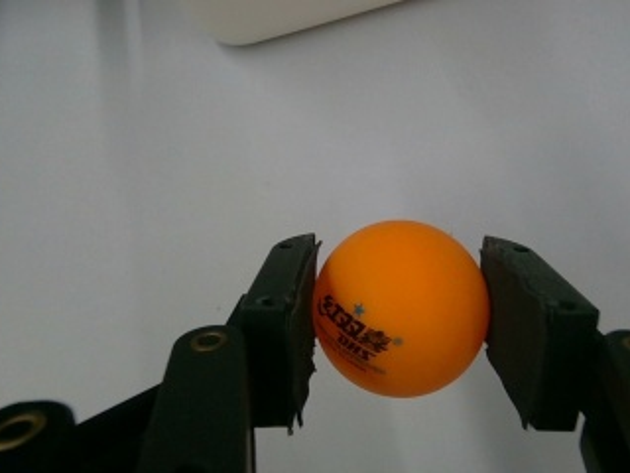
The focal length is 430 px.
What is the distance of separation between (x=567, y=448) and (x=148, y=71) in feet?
1.036

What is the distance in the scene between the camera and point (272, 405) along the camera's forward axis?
74 mm

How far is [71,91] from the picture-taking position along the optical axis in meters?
0.296

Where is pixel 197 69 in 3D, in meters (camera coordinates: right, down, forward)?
(-0.074, -0.107, 0.281)

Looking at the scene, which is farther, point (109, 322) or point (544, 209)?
point (109, 322)

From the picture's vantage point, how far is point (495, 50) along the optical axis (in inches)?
9.62

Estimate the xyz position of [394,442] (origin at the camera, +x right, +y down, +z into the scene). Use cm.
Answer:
(3.6, 9.3, 19.1)

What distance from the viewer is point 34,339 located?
0.244 meters

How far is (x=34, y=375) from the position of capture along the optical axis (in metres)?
0.238

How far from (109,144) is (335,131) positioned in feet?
0.463

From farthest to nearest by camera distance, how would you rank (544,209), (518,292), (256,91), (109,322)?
(256,91) → (109,322) → (544,209) → (518,292)

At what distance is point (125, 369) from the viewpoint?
0.228 metres

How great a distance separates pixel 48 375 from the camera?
9.30 inches

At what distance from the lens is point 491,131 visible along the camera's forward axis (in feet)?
0.751

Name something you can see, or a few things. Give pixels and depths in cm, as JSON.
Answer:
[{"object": "orange ping-pong ball", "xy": [398, 306], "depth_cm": 7.1}]

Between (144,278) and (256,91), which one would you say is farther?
(256,91)

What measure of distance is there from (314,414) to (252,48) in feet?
0.727

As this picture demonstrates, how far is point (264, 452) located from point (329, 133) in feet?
0.558
